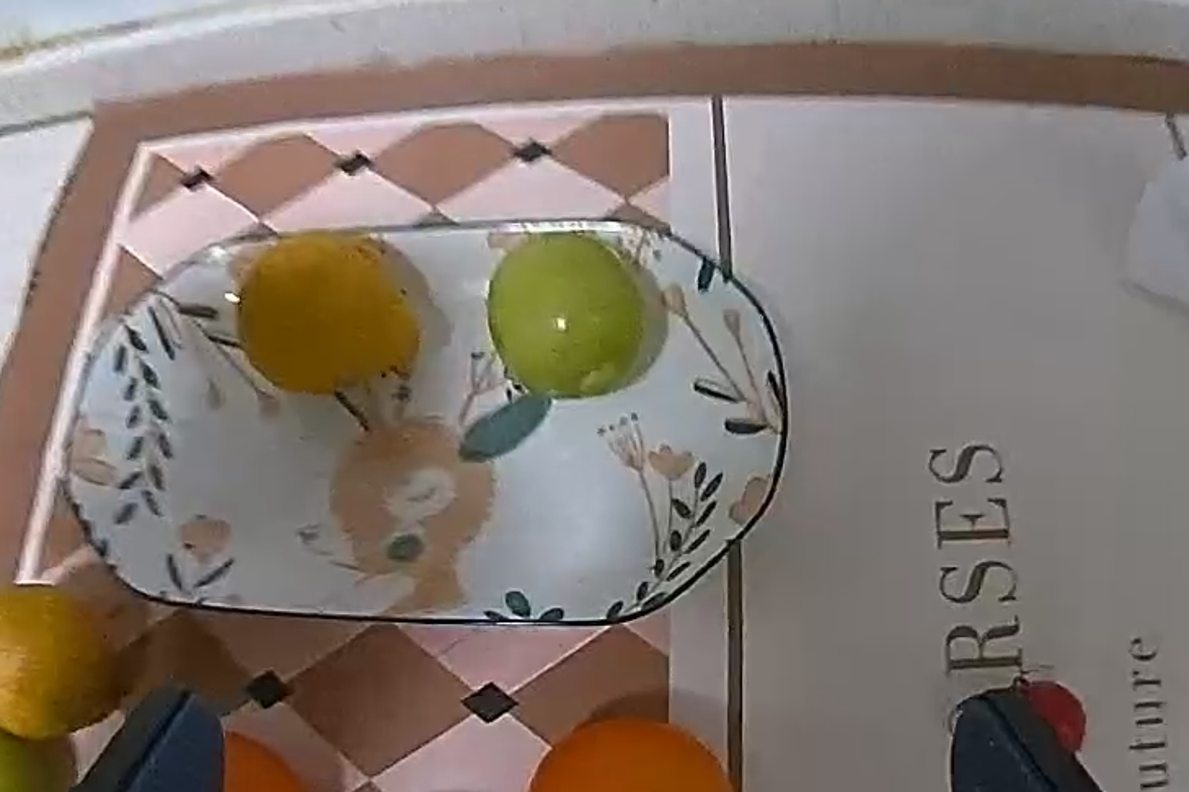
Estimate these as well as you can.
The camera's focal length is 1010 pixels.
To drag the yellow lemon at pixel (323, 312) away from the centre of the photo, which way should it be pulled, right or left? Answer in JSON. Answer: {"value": "left"}
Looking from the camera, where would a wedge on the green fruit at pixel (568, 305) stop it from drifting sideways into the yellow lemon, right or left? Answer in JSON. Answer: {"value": "left"}
